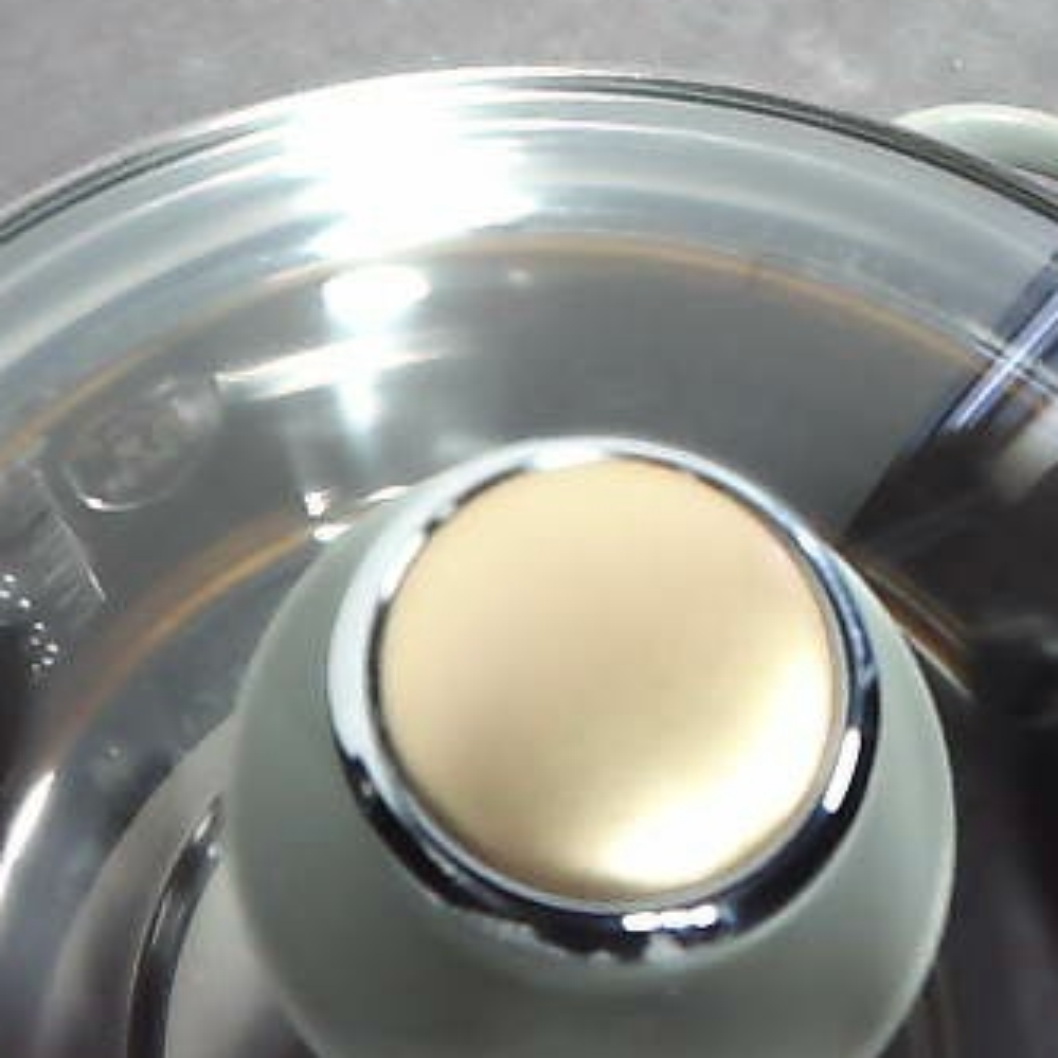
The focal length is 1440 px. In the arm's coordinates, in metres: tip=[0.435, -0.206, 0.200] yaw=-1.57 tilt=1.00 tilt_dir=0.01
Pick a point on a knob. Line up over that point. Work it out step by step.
Knob: pixel (605, 710)
Going straight down, the gripper lands at: (506, 651)
Error right in the image: about 0.008 m
Error up in the image: about -0.011 m
Image right, in the arm's axes = (cos(yaw), sin(yaw)) = (cos(-1.57), sin(-1.57)) = (0.001, -1.000)
Image up, in the arm's axes = (-sin(yaw), cos(yaw)) = (1.000, 0.001)
Move = error right * image right + error up * image up = 0.008 * (0.001, -1.000) + (-0.011) * (1.000, 0.001) = (-0.011, -0.008) m
Target = tip + move = (0.435, -0.206) + (-0.011, -0.008) = (0.424, -0.214) m
Distance to move = sqrt((-0.011)^2 + (-0.008)^2) = 0.014 m
Lined up before the move (within 0.02 m)? 0.014 < 0.02, so yes
